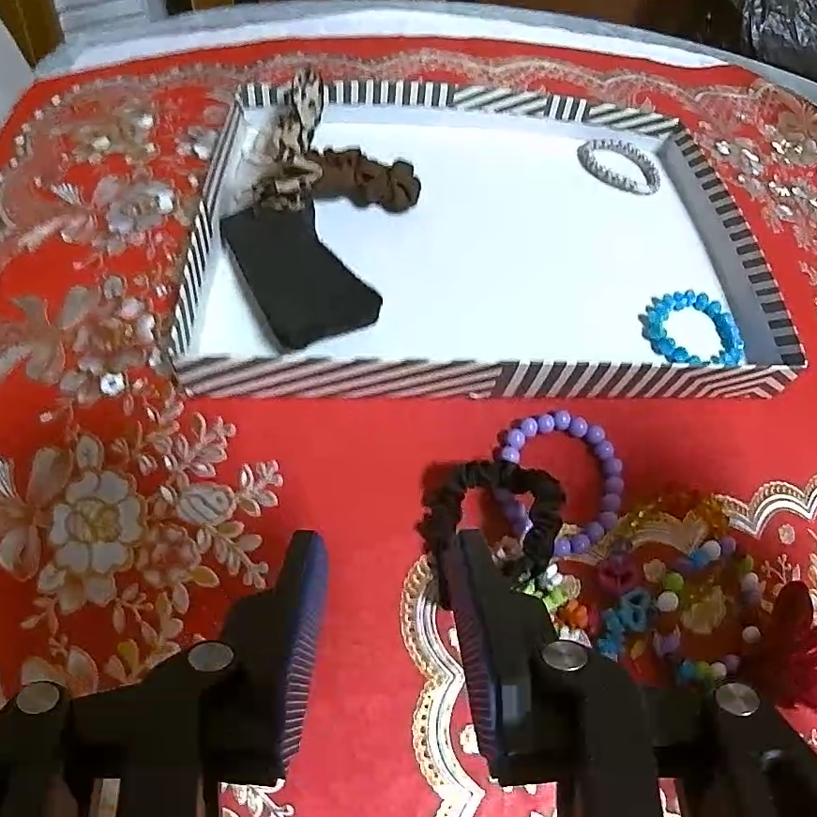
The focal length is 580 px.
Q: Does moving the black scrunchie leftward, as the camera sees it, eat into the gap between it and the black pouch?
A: yes
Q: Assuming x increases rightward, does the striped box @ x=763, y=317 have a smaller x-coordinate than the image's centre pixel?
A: no
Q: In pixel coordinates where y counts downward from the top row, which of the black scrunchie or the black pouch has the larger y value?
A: the black scrunchie
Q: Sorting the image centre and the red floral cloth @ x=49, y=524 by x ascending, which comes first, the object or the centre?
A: the object
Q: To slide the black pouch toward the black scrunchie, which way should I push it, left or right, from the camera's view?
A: right
